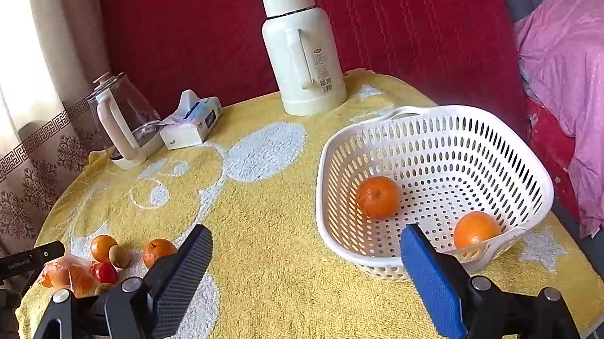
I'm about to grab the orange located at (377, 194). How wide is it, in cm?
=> 3.8 centimeters, roughly.
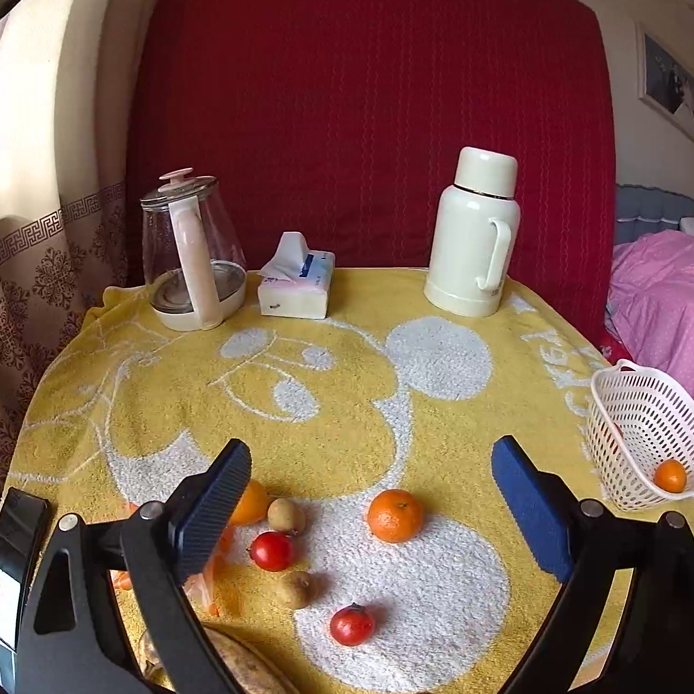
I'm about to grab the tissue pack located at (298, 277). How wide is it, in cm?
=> 9.9 centimeters, roughly.
